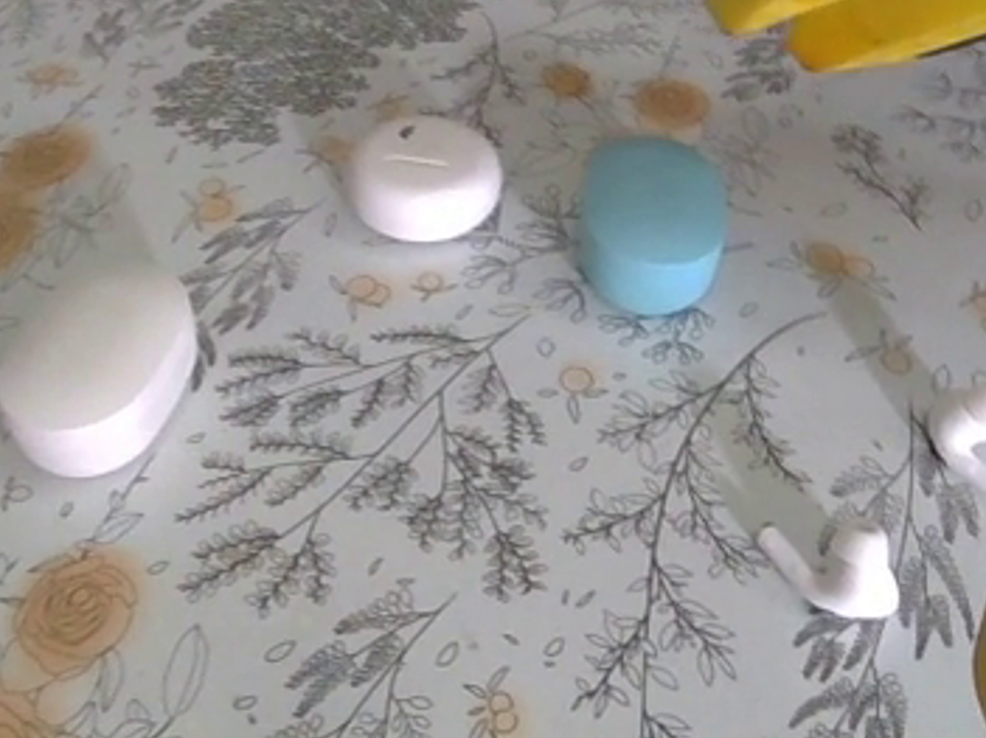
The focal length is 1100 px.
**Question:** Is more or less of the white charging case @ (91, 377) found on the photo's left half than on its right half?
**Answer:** more

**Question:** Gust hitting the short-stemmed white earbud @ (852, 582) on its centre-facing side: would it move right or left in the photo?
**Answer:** right

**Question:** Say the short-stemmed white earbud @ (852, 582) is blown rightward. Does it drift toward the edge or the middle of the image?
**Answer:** the edge

